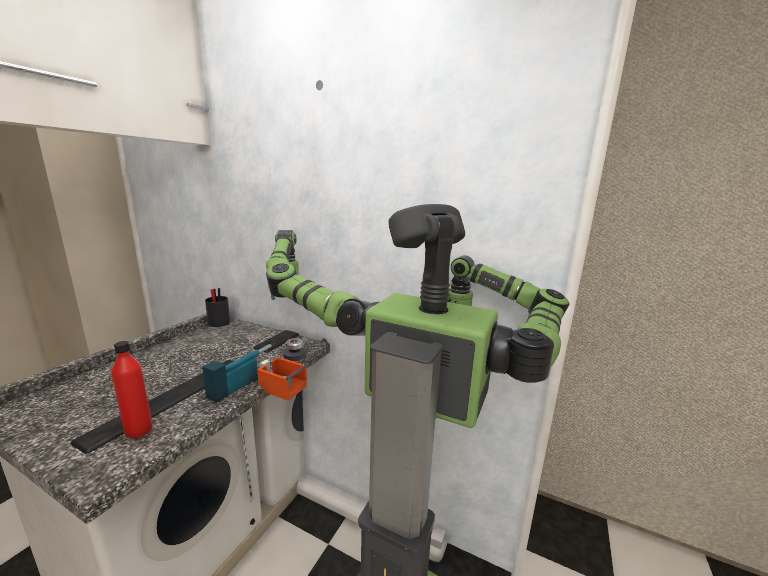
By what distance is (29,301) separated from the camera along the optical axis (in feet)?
7.71

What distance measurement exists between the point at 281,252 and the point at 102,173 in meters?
1.67

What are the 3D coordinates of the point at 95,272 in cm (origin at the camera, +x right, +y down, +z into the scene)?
(-172.1, -9.2, 210.3)

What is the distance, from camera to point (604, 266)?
1.50 meters

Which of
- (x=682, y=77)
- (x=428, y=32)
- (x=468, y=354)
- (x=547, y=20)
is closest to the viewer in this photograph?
(x=468, y=354)

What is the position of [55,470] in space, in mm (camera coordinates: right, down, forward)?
(-821, 456, 882)

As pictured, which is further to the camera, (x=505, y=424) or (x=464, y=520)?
(x=464, y=520)

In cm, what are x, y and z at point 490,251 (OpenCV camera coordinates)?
(36.0, -12.3, 119.1)

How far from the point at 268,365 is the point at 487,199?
968 mm

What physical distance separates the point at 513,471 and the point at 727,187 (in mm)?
1305

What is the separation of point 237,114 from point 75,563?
1709mm

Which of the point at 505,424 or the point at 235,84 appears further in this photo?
the point at 235,84

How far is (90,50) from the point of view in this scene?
1184mm

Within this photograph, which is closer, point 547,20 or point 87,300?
point 547,20

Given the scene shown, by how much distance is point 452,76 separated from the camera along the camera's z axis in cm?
110.8

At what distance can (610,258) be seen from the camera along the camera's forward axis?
4.882 feet

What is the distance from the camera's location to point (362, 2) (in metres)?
1.17

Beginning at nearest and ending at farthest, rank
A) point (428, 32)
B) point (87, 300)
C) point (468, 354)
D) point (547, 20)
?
point (468, 354) → point (547, 20) → point (428, 32) → point (87, 300)

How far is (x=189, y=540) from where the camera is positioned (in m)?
1.28

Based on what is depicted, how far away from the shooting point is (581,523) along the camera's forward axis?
5.818 feet

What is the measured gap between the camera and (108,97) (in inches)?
49.21

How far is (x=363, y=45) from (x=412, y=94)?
0.25 meters

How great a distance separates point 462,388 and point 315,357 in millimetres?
911
